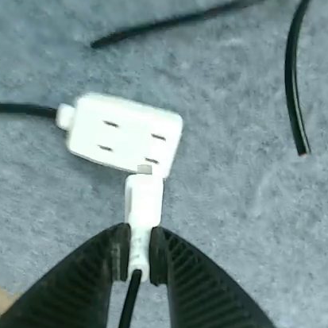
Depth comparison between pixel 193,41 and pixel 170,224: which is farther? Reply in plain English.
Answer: Pixel 170,224, by depth.
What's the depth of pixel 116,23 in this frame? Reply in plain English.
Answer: Estimated at 179 millimetres.
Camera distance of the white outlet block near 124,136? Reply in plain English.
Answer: I'd say 166 millimetres.
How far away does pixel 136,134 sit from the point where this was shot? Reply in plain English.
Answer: About 165 millimetres.
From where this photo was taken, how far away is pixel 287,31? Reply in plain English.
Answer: About 173 millimetres from the camera.
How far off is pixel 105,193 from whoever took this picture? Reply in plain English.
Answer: It's roughly 210 millimetres from the lens.
